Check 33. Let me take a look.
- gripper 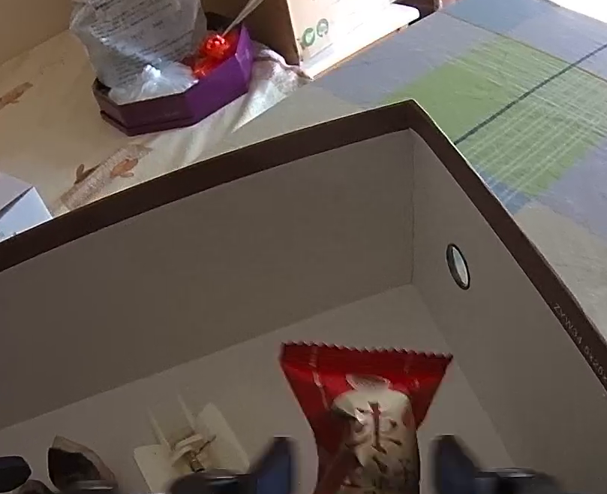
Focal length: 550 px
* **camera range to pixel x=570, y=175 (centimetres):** 34.5
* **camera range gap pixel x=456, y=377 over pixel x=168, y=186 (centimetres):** 4.8
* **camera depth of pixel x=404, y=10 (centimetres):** 128.8
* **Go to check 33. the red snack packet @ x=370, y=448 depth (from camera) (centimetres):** 12.8
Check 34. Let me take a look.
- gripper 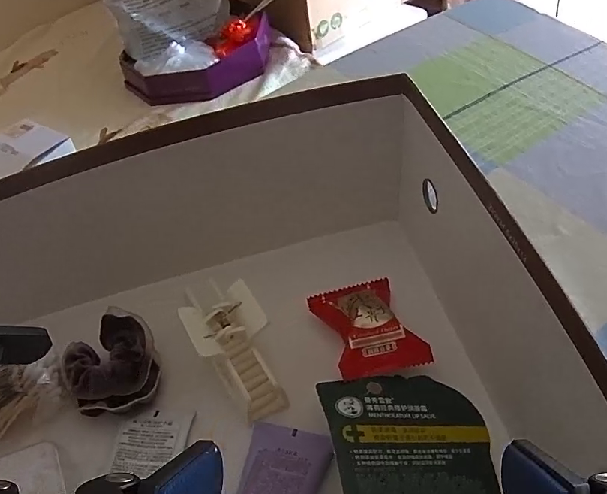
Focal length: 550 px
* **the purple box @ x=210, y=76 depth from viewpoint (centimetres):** 101.3
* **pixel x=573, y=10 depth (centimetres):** 165.9
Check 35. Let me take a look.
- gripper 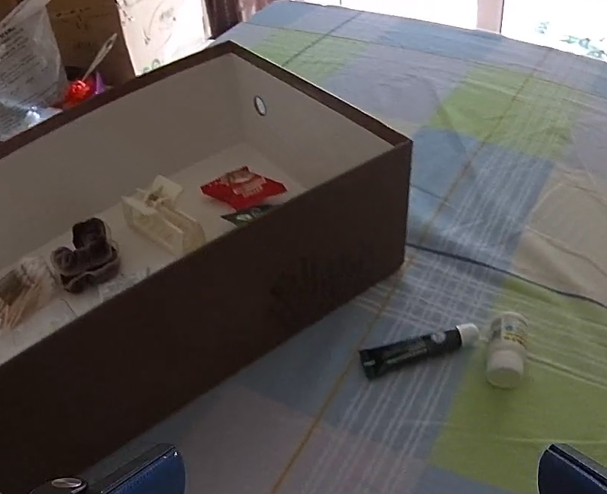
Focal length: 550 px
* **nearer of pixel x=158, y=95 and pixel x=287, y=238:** pixel x=287, y=238
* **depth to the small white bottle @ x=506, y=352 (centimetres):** 34.7
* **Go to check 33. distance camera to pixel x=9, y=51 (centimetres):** 138.0
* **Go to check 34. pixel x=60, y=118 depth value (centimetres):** 109.5
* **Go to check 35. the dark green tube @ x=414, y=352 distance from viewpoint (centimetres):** 37.3
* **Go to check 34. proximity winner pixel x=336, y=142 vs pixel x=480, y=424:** pixel x=480, y=424
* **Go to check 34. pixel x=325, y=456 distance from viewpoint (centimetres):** 27.9
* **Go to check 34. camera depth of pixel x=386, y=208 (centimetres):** 38.1
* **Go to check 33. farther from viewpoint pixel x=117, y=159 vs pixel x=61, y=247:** pixel x=117, y=159
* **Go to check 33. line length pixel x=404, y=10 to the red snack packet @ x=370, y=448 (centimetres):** 134.3
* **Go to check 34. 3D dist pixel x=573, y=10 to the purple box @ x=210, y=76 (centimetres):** 136.2
